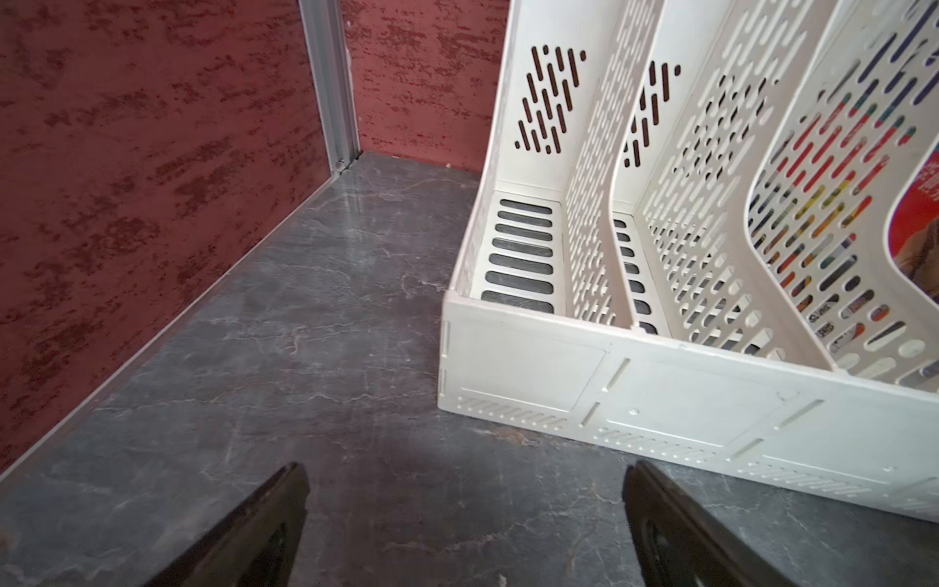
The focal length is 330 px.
Please say distance from gripper finger tip until the organizer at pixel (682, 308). about 22.2 cm
